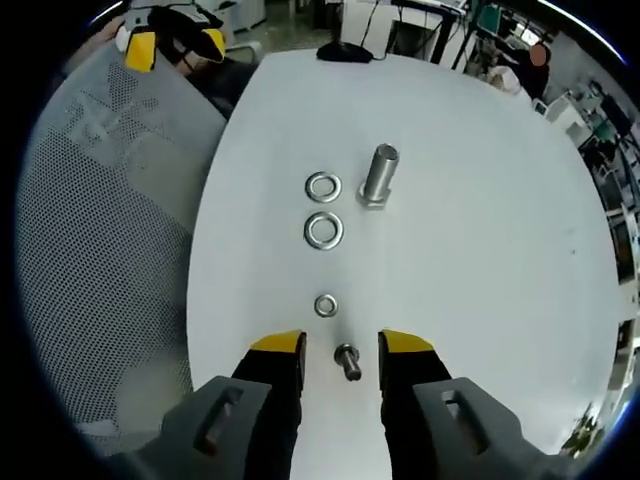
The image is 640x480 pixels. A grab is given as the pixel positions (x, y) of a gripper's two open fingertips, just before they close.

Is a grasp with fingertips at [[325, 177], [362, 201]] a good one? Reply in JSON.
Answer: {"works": false, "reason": "misses"}

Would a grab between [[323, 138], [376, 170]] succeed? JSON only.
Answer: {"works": false, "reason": "finger_hits_object"}

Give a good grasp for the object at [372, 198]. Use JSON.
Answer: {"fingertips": [[349, 187], [406, 166]]}

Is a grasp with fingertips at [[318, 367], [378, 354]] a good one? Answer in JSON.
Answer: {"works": true}

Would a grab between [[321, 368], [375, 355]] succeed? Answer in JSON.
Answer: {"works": true}

